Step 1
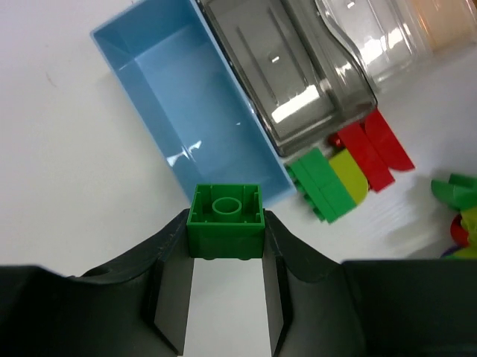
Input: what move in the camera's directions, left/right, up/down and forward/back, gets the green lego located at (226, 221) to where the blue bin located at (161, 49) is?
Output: 2.6 inches left, 5.3 inches up, 5.2 inches forward.
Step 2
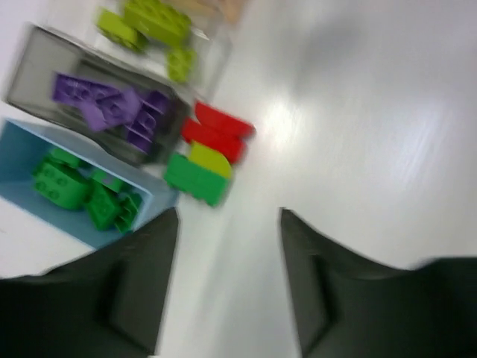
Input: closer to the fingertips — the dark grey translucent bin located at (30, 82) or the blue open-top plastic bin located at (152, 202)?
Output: The blue open-top plastic bin.
